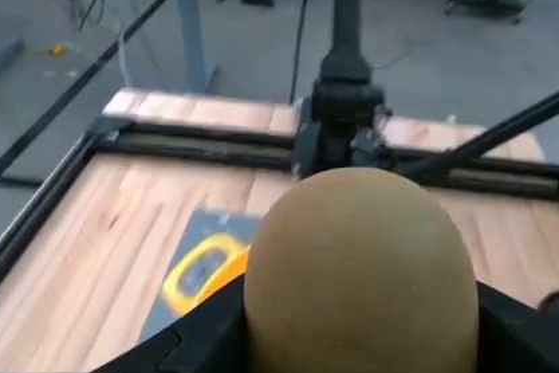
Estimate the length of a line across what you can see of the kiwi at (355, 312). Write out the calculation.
Physical size ≈ 4.1 cm
Endpoints: (245, 312), (477, 312)
Size in the image = 477 - 245 = 232 px
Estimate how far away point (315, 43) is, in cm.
292.5
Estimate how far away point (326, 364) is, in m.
0.069
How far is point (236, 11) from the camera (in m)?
3.215
